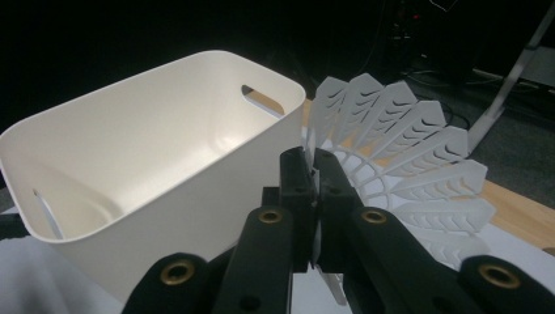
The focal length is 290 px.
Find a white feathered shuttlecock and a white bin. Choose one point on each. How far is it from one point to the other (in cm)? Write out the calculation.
White feathered shuttlecock: at (401, 153), depth ≈ 16.5 cm
White bin: at (139, 166), depth ≈ 38.7 cm
Gap in the image plane ≈ 26.0 cm
Depth gap = 38.7 - 16.5 = 22.2 cm
Total distance = √(gap in the image plane² + depth gap²) = √(26.0² + 22.2²) = 34.2 cm
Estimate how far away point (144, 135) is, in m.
0.372
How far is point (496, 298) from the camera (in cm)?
5.1
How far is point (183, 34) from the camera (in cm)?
120.0
